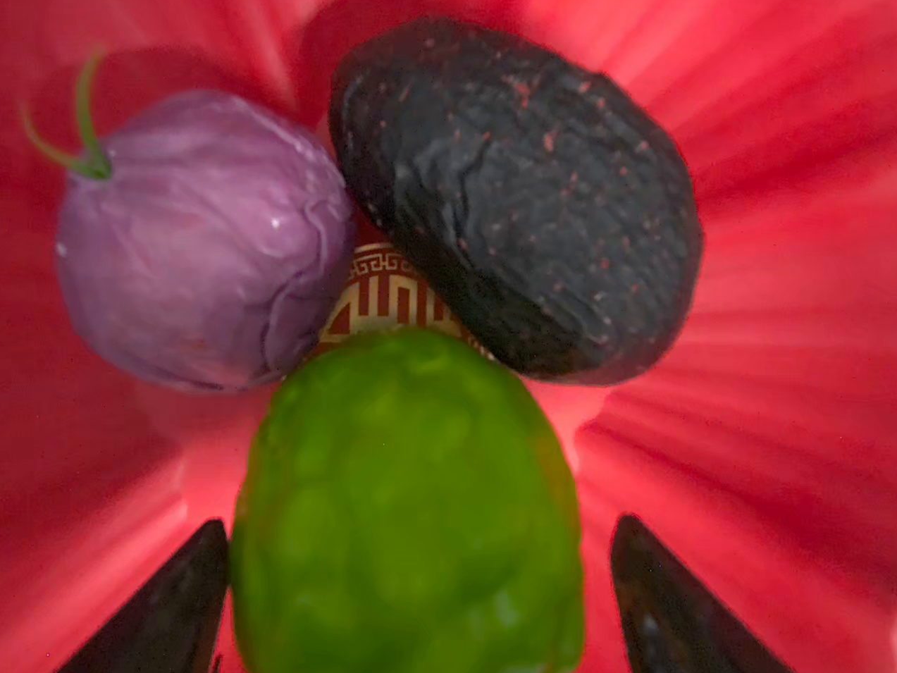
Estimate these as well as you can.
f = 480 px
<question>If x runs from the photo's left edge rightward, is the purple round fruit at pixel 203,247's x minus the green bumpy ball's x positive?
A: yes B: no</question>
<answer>B</answer>
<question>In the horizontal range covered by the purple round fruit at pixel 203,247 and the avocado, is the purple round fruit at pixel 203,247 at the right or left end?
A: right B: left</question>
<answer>B</answer>
